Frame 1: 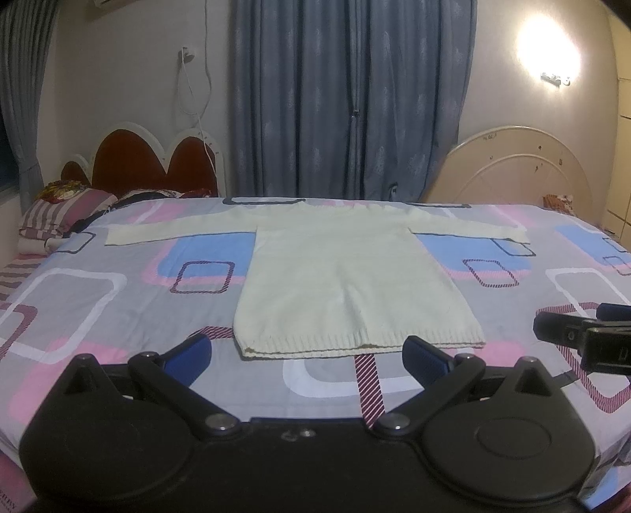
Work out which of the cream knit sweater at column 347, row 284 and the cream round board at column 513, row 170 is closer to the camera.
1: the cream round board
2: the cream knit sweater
2
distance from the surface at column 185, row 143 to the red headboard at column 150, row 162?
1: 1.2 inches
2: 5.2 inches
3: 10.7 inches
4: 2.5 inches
3
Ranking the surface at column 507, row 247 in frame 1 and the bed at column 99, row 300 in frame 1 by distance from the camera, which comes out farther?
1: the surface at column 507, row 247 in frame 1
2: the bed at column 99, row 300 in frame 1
1
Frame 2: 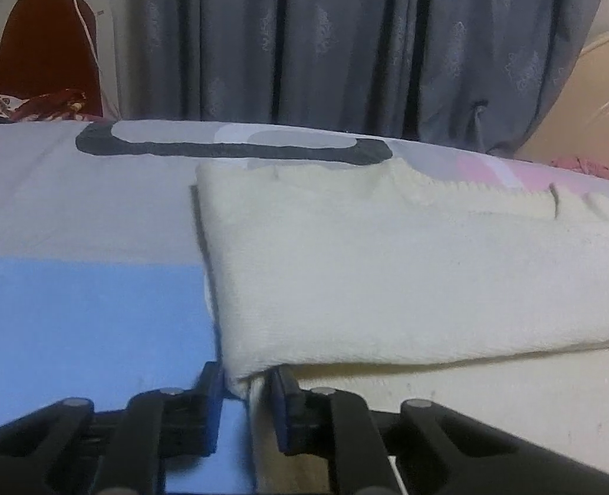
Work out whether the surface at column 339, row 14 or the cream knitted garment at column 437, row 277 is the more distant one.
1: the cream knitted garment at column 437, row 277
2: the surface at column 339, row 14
2
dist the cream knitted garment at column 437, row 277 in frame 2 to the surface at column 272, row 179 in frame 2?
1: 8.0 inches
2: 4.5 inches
2
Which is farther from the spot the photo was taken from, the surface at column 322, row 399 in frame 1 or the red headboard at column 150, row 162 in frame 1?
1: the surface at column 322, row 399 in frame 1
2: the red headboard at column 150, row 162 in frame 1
2
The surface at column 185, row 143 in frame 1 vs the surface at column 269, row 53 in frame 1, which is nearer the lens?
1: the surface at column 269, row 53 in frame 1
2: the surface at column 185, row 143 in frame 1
1
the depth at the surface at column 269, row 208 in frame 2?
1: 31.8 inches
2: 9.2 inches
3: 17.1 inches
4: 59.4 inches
2
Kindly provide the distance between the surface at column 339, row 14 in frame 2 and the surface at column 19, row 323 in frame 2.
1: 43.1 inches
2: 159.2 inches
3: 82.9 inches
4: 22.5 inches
1
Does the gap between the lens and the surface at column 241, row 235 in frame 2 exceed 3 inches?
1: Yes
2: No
1
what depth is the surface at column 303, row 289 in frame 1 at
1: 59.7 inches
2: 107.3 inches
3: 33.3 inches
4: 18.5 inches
4
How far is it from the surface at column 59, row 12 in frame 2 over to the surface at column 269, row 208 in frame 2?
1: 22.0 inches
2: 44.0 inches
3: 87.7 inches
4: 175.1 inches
2
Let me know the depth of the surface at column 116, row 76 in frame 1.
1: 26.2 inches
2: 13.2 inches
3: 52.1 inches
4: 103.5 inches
3
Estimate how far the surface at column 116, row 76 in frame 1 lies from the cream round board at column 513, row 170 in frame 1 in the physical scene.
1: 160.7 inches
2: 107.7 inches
2
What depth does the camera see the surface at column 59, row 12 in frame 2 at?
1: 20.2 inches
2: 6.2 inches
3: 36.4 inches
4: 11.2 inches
3
